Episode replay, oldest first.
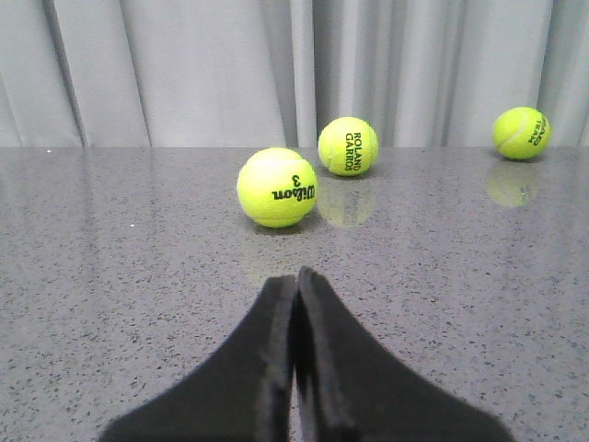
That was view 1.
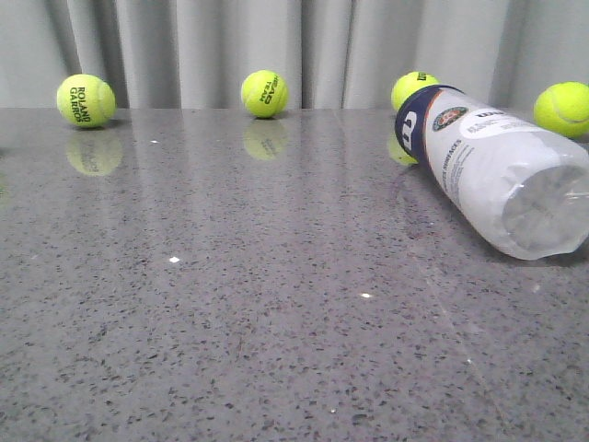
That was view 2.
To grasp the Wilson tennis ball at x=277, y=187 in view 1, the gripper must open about 0.067m.
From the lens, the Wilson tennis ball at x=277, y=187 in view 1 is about 0.355m away.
